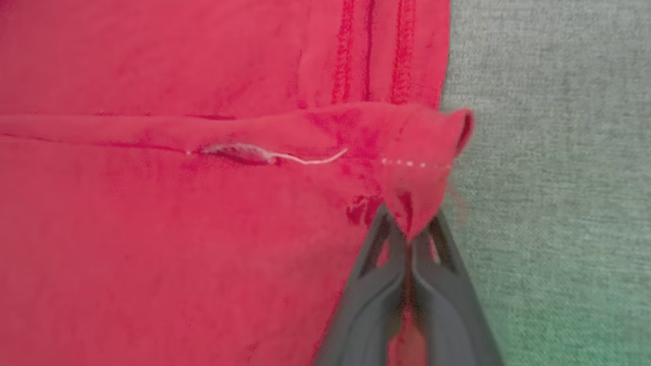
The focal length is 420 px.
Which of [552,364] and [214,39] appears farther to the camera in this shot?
[214,39]

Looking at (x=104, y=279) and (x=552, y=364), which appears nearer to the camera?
(x=552, y=364)

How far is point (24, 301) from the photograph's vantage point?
0.150 meters

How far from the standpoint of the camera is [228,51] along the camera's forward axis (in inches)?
6.03

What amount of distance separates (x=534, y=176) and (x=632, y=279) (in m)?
0.036

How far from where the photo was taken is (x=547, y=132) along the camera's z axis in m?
0.115

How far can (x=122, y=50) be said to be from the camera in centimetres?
17.0

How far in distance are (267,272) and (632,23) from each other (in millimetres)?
135

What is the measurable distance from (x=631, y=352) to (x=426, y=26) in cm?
11.1

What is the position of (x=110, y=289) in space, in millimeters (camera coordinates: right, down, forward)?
(-63, 31, 141)

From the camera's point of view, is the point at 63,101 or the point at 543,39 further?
the point at 63,101

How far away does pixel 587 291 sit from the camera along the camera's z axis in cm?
10.3

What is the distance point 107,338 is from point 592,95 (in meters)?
0.159

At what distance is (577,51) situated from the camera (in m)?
0.118

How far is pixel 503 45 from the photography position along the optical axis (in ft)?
0.415

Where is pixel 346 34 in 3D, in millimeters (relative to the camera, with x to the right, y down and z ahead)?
(7, -48, 134)

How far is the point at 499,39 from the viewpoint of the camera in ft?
0.419

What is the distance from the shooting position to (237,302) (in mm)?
126

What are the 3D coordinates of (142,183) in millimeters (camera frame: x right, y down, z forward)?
(-59, 0, 149)

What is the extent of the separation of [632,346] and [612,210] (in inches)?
1.34

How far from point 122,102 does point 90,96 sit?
1.5 centimetres
